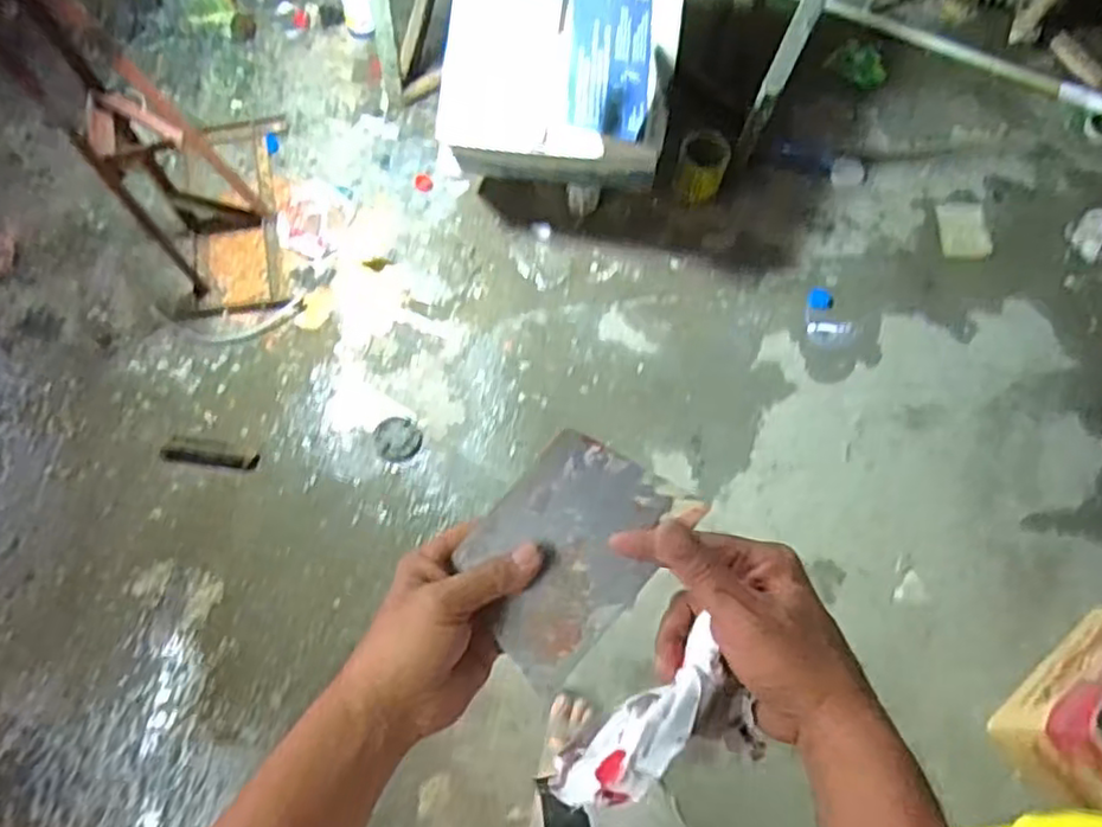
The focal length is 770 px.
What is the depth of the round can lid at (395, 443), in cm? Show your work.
Endpoints: (373, 439), (423, 439)
Real size ≈ 9.9 cm
Size in pixels = 423 - 373 = 50 px
Distance from the camera = focal length × real size / size in pixels = 770 × 9.9 / 50 = 152.5 cm
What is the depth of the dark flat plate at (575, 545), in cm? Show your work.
Endpoints: (650, 472), (499, 649)
Real size ≈ 13.8 cm
Size in pixels = √((650 - 499)² + (649 - 472)²) = 233 px
Distance from the camera = focal length × real size / size in pixels = 770 × 13.8 / 233 = 45.6 cm
